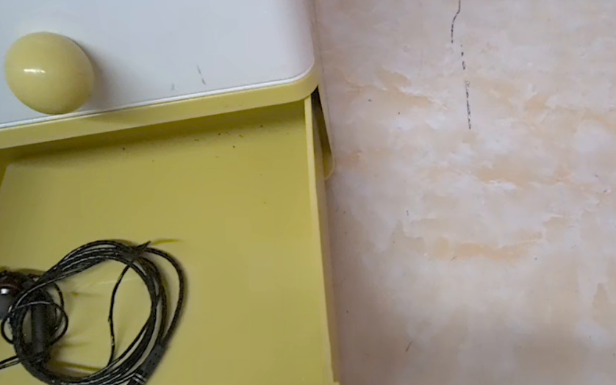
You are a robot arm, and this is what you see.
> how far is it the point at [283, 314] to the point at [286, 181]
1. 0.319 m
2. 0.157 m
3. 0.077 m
3.
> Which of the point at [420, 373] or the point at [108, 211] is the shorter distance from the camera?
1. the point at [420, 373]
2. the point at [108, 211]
1.
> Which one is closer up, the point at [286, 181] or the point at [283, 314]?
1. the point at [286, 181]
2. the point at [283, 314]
2.
